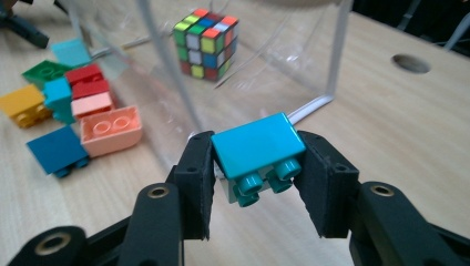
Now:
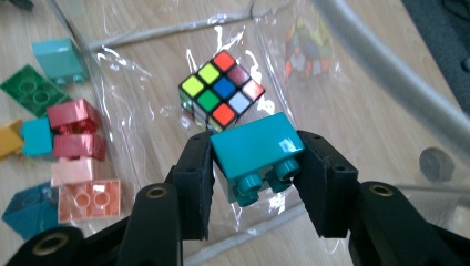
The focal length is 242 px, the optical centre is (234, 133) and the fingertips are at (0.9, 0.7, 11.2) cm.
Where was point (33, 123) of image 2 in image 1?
[54, 82]
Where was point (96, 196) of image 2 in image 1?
[116, 121]
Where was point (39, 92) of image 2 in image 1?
[56, 72]
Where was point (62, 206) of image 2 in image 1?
[85, 131]
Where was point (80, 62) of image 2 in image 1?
[88, 53]
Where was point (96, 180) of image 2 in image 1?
[114, 108]
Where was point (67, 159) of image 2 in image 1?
[85, 96]
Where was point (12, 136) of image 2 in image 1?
[35, 92]
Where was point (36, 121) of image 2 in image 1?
[56, 80]
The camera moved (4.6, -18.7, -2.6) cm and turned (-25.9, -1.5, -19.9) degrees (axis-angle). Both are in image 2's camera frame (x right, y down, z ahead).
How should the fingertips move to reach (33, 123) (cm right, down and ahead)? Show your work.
Match in image 1: (54, 82)
Lens distortion: small
Corrected for the turn = (54, 82) rotated by (25.9, 1.5, 19.9) degrees = (67, -134)
Disparity in y = -134 - 123 = -257 px
Pixels from centre = -134 - 133 = -267 px
Depth = (focal length × move down - pixels from centre × move ahead) / disparity = (242 × (-18.7) - (-267) × (-2.6)) / (-257) = (-4525.4 - 694.2) / (-257) = -5219.6 / (-257) = 20.3 cm
Right of the camera = (x - centre x) × depth / focal length = (33 - 234) × 20.3 / 242 = -16.9 cm
Down from the camera = (y - centre y) × depth / focal length = (123 - 133) × 20.3 / 242 = -0.8 cm
Offset = (right, down, depth) - fingertips = (-16.9, -0.8, 20.3) - (0.9, 0.7, 11.2) = (-17.8, -1.5, 9.1) cm
Between the fingers? no
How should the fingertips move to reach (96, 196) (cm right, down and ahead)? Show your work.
Match in image 1: (116, 121)
Lens distortion: small
Corrected for the turn = (116, 121) rotated by (25.9, 1.5, 19.9) degrees = (137, -45)
Disparity in y = -45 - 196 = -241 px
Pixels from centre = -45 - 133 = -178 px
Depth = (focal length × move down - pixels from centre × move ahead) / disparity = (242 × (-18.7) - (-178) × (-2.6)) / (-241) = (-4525.4 - 462.8) / (-241) = -4988.2 / (-241) = 20.7 cm
Right of the camera = (x - centre x) × depth / focal length = (96 - 234) × 20.7 / 242 = -11.8 cm
Down from the camera = (y - centre y) × depth / focal length = (196 - 133) × 20.7 / 242 = 5.4 cm
Offset = (right, down, depth) - fingertips = (-11.8, 5.4, 20.7) - (0.9, 0.7, 11.2) = (-12.7, 4.7, 9.5) cm
Between the fingers? no
